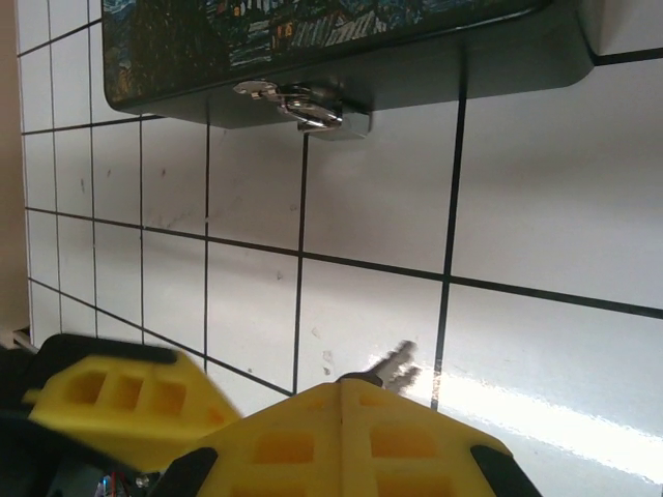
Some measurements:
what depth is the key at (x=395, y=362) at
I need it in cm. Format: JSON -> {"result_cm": 23.4}
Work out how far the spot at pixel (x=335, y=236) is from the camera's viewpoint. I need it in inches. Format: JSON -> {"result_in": 9.9}
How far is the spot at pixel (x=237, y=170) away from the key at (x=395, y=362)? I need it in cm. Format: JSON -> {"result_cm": 17.5}
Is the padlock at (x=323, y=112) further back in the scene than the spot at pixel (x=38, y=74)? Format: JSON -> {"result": false}
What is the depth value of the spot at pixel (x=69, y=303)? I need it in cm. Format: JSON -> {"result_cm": 50.2}
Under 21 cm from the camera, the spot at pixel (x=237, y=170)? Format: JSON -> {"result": false}
